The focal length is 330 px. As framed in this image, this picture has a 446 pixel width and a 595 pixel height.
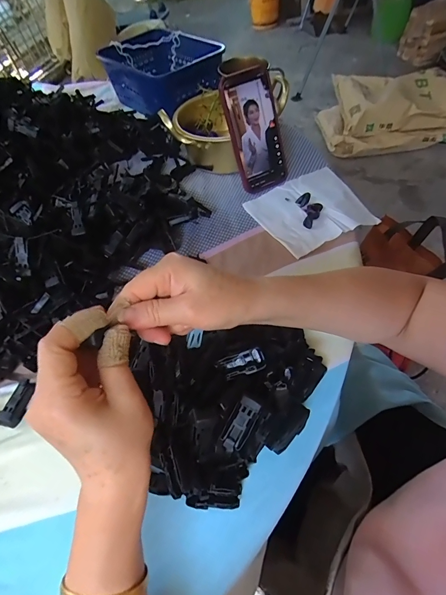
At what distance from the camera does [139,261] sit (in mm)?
465

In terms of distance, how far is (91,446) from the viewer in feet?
0.628

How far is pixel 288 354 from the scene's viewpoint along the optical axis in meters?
0.333

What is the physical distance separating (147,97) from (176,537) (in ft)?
2.481

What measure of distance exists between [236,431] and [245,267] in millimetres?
220

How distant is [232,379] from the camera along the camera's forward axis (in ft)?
1.005

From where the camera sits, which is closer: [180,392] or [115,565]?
[115,565]

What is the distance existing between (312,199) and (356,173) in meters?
1.640

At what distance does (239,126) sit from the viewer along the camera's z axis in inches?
18.80

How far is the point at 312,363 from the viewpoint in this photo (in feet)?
1.086

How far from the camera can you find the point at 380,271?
0.341 meters

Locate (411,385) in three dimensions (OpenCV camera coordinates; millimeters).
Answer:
(318, 148, 556)

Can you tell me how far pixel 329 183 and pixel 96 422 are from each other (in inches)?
19.43

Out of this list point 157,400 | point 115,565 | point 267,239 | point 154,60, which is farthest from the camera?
point 154,60

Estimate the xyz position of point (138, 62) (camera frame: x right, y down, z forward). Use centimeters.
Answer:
(-20.1, -56.1, 78.4)

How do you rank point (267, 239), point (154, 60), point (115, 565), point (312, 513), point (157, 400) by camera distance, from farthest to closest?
point (154, 60) → point (312, 513) → point (267, 239) → point (157, 400) → point (115, 565)

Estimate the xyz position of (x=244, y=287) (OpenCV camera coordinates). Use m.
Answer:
(0.017, -0.008, 0.252)

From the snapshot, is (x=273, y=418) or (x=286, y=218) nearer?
(x=273, y=418)

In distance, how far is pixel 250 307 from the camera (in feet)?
0.828

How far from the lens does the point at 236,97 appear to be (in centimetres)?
46.5

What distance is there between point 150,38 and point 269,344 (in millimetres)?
802

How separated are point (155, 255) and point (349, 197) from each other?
31.1cm

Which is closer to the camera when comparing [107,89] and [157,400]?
[157,400]
